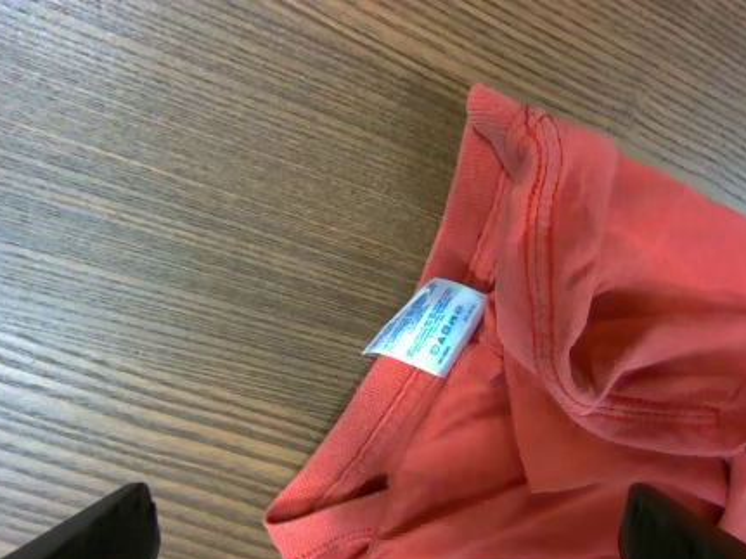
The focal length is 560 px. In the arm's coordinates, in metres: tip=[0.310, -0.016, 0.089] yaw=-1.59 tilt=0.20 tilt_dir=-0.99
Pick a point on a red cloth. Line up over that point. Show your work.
Red cloth: at (682, 364)
Spot straight below the gripper: (341, 309)
Gap right in the picture ≈ 0.117 m
Gap up in the picture ≈ -0.018 m
Picture right, in the arm's axes = (cos(yaw), sin(yaw)) = (cos(-1.59), sin(-1.59)) = (-0.019, -1.000)
Picture up, in the arm's axes = (-sin(yaw), cos(yaw)) = (1.000, -0.019)
Move = gap right * picture right + gap up * picture up = 0.117 * (-0.019, -1.000) + (-0.018) * (1.000, -0.019) = (-0.020, -0.117) m
Target = tip + move = (0.310, -0.016) + (-0.020, -0.117) = (0.290, -0.133) m
Distance to move = sqrt((-0.020)^2 + (-0.117)^2) = 0.119 m
Lined up already (within 0.02 m)? 0.119 >= 0.02, so no
